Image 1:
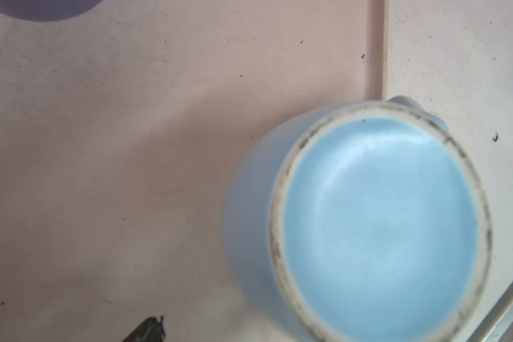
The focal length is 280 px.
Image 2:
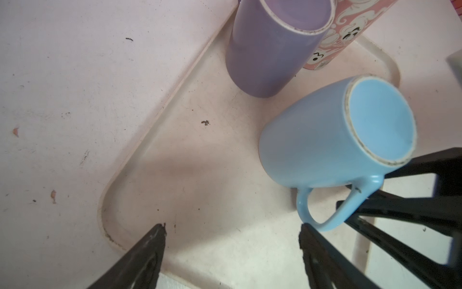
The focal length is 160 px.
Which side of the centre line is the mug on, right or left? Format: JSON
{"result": "right"}
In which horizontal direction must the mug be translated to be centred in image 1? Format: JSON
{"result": "left"}
